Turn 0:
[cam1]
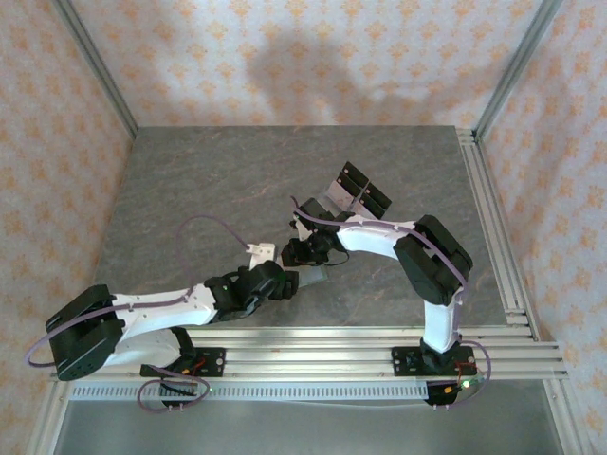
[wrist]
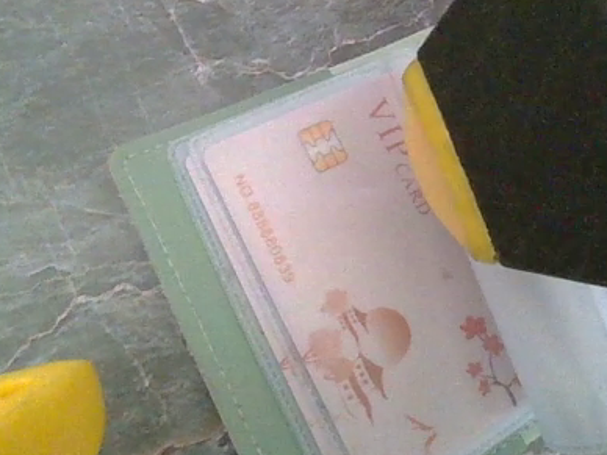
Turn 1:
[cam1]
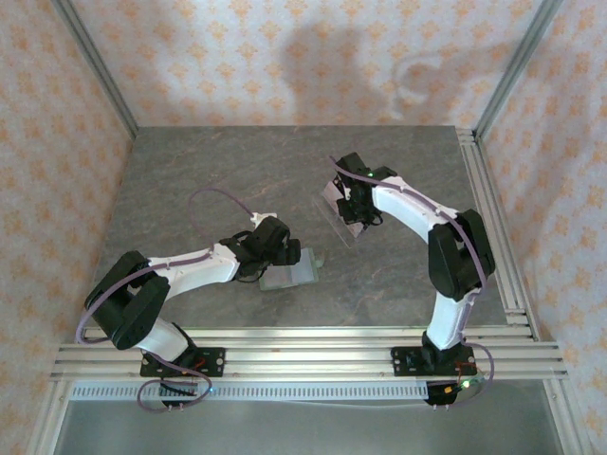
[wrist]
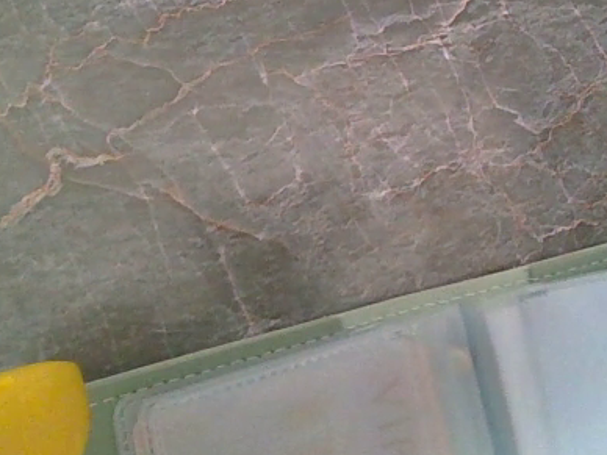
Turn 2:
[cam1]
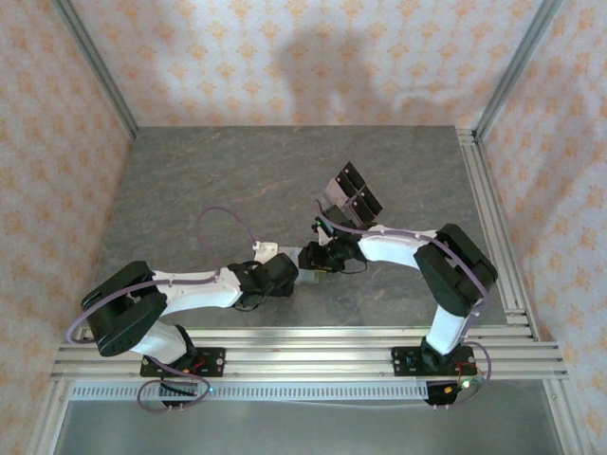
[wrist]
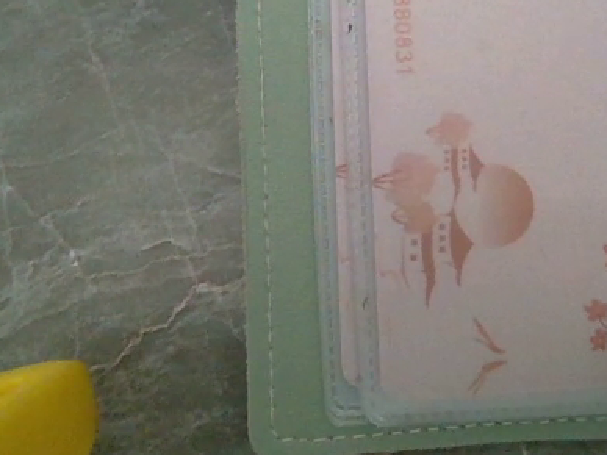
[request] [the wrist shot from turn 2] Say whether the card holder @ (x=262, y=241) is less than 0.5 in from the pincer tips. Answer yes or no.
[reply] No
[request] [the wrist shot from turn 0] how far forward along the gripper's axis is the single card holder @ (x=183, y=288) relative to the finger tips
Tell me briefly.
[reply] 1.7 in forward.
